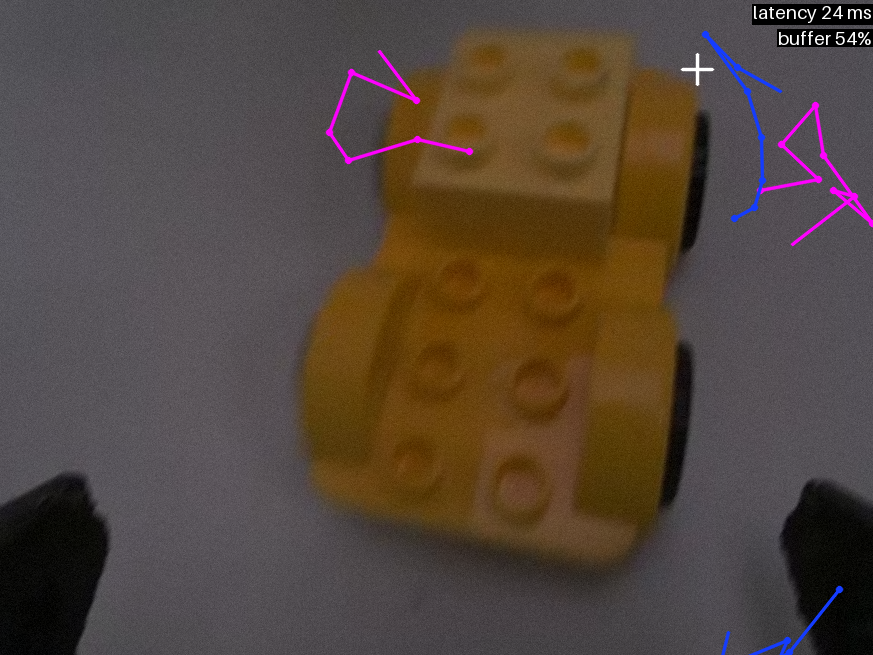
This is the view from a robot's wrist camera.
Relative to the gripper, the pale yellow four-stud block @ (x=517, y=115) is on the right.
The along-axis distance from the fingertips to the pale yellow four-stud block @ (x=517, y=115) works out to 1.9 inches.
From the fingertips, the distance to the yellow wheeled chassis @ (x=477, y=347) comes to 1.2 inches.
